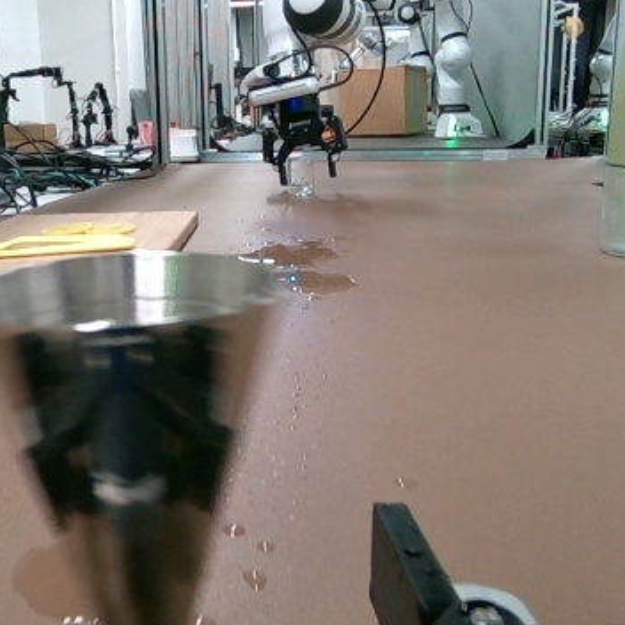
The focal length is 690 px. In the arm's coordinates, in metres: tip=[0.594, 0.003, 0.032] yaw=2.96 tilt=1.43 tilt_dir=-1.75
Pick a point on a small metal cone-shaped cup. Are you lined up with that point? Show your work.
Small metal cone-shaped cup: at (118, 407)
Spot straight below the gripper: (176, 598)
Gap right in the picture: about -0.005 m
Gap up in the picture: about -0.028 m (as if seen from straight overhead; perspective puts the point's pixel above the landing spot)
Picture right, in the arm's axes = (cos(yaw), sin(yaw)) = (cos(2.96), sin(2.96)) = (-0.984, 0.181)
Picture up, in the arm's axes = (-sin(yaw), cos(yaw)) = (-0.181, -0.984)
Move = gap right * picture right + gap up * picture up = -0.005 * (-0.984, 0.181) + (-0.028) * (-0.181, -0.984) = (0.010, 0.027) m
New position = tip + move = (0.594, 0.003) + (0.010, 0.027) = (0.604, 0.030) m
Distance to move = sqrt(0.010^2 + 0.027^2) = 0.029 m
Lined up (within 0.02 m)? 0.029 >= 0.02, so no
